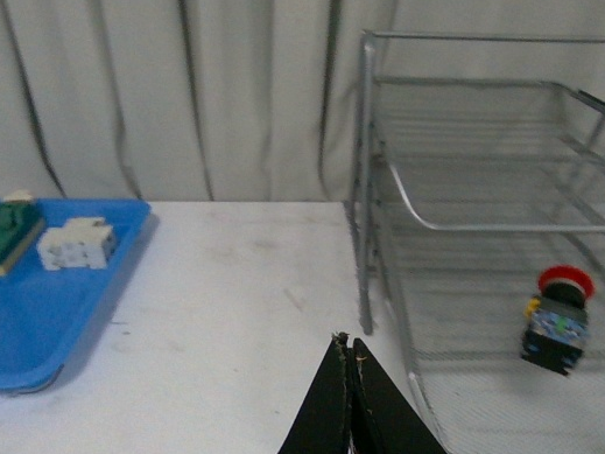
From the camera's point of view, is the white block at (77,244) or the button at (558,318) farther away? Answer in a sentence. -> Between the white block at (77,244) and the button at (558,318), the one that lies farther from the camera is the white block.
I want to know how far the surface at (125,124) is from the camera. Round it. Answer in a sentence. -> The camera sees the surface at (125,124) at a depth of 0.62 metres.
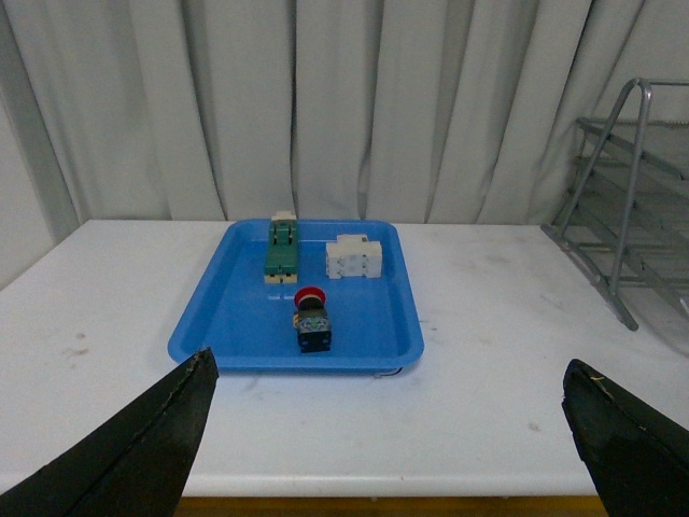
From the camera's point of view, is the table at (507,322) or the surface at (431,128) farther away? Answer in a sentence. -> Between the table at (507,322) and the surface at (431,128), the one that lies farther from the camera is the surface at (431,128).
I want to know how far the blue tray at (233,322) is from the camera. Round it. Answer in a sentence. -> The camera sees the blue tray at (233,322) at a depth of 0.52 metres.
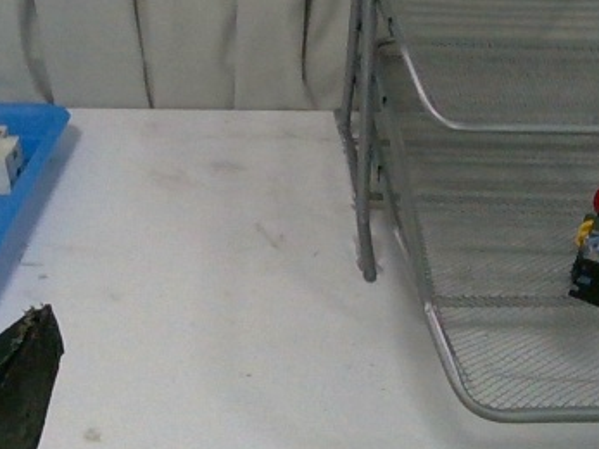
I want to know how far the surface at (542,28) is from the camera. Round it. Answer in a sentence. -> The camera sees the surface at (542,28) at a depth of 0.68 metres.
